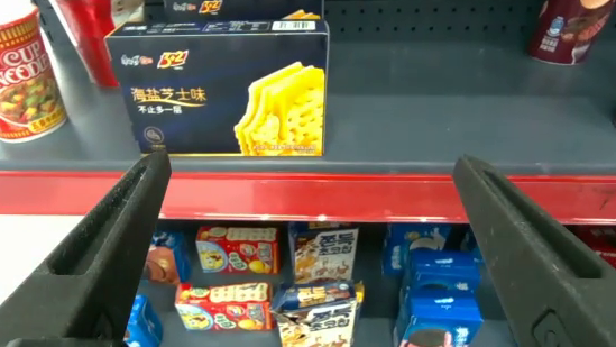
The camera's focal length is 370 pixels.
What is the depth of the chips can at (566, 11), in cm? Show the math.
True span ≈ 6.8 cm
Endpoints: (546, 1), (601, 28)
Span in pixels = √((601 − 546)² + (28 − 1)²) = 61 px
Depth = focal length × true span / span in pixels = 370 × 6.8 / 61 = 41.2 cm
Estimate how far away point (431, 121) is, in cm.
37.6
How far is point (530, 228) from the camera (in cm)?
9.3
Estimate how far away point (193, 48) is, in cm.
28.5
